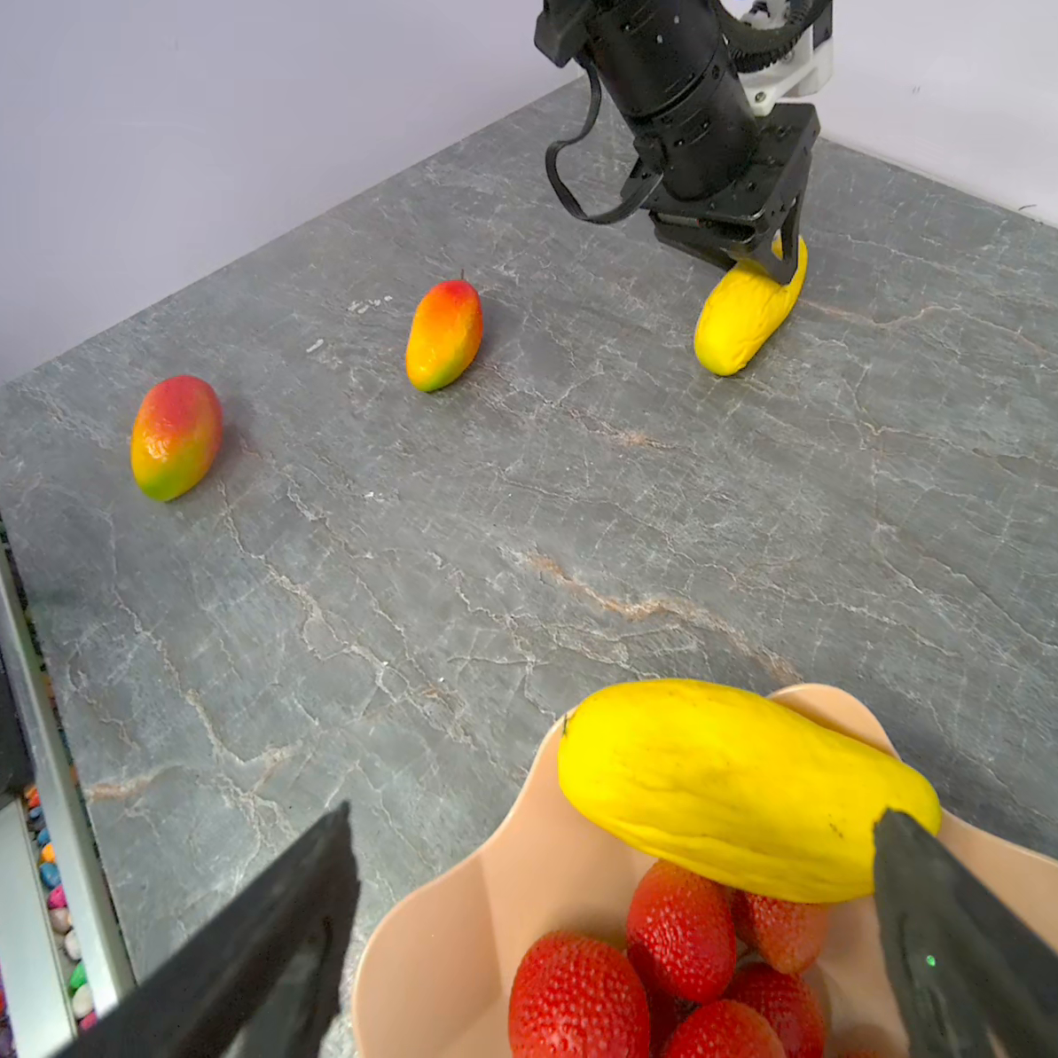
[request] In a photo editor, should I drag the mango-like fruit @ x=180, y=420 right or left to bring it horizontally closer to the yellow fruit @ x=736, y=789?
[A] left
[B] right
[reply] [B]
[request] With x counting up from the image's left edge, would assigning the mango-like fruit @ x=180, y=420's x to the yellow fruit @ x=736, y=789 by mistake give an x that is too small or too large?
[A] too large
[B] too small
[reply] [B]
